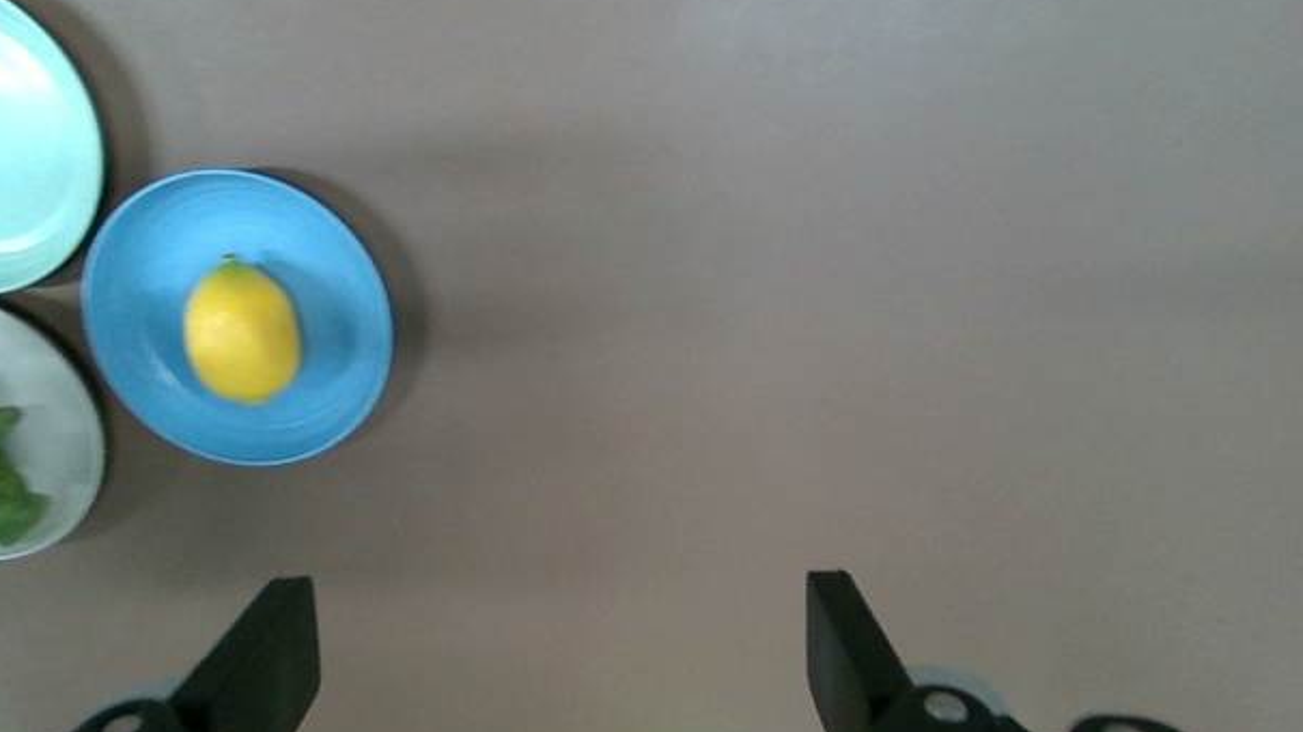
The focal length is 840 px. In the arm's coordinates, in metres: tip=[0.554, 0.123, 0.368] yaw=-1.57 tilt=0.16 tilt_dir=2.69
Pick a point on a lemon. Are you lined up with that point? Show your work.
Lemon: pixel (242, 343)
Going straight down, the gripper lands at: (637, 223)
Error right in the picture ≈ -0.231 m
Error up in the picture ≈ -0.060 m
Picture right, in the arm's axes = (cos(yaw), sin(yaw)) = (cos(-1.57), sin(-1.57)) = (0.001, -1.000)
Picture up, in the arm's axes = (-sin(yaw), cos(yaw)) = (1.000, 0.001)
Move = error right * picture right + error up * picture up = -0.231 * (0.001, -1.000) + (-0.060) * (1.000, 0.001) = (-0.060, 0.231) m
Goal = tip + move = (0.554, 0.123) + (-0.060, 0.231) = (0.494, 0.354) m
Length of the move = sqrt((-0.060)^2 + 0.231^2) = 0.239 m
Lined up (within 0.02 m)? 0.239 >= 0.02, so no
